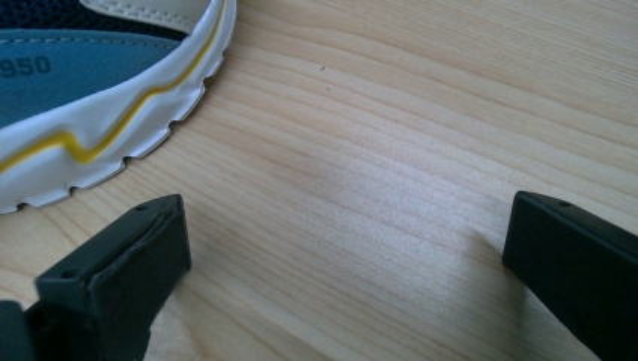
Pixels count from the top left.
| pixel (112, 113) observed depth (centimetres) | 9.7 |
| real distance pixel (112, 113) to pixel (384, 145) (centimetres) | 8.7 |
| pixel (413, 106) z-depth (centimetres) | 12.3 |
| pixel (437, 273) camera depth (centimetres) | 9.5 |
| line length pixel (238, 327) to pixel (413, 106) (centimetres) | 9.5 |
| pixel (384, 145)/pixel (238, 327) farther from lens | pixel (384, 145) |
